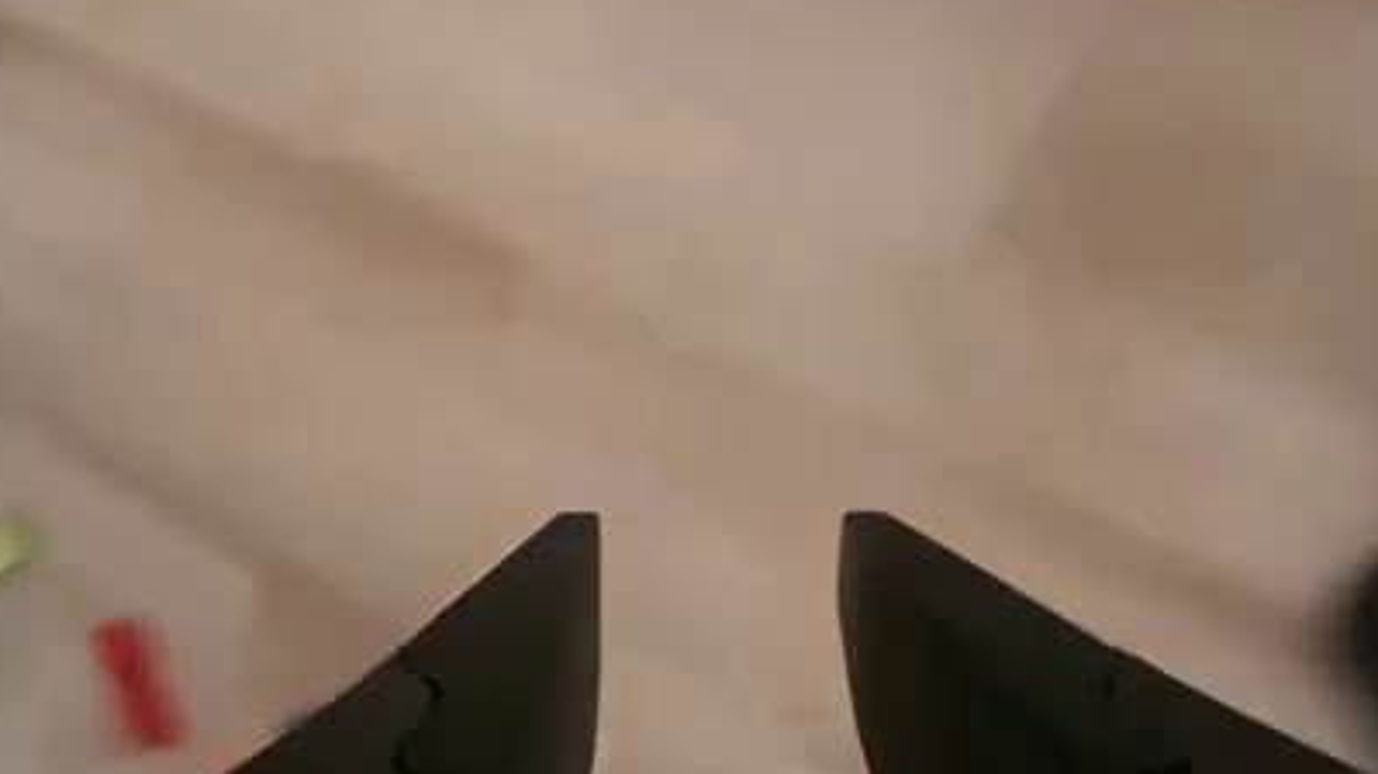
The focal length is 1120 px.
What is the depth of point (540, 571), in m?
0.090
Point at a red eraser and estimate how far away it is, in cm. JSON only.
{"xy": [143, 699], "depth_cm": 40.0}
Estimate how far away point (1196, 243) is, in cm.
23.2
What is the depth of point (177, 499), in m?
0.375
